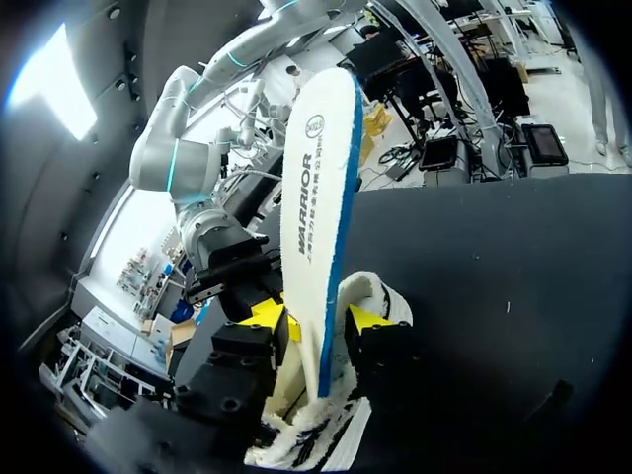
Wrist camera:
[INFO] lens-to-point at column 215, row 171 distance: 30.5 centimeters.
[INFO] measured depth of the point at column 461, row 176: 77.9 centimeters.
[INFO] which farther the point at column 257, row 247 or the point at column 420, row 175: The point at column 420, row 175.
[INFO] the point at column 377, row 105 observed depth: 248.0 centimeters.
[INFO] less depth (the point at column 260, row 178 vs the point at column 476, row 263): The point at column 476, row 263.
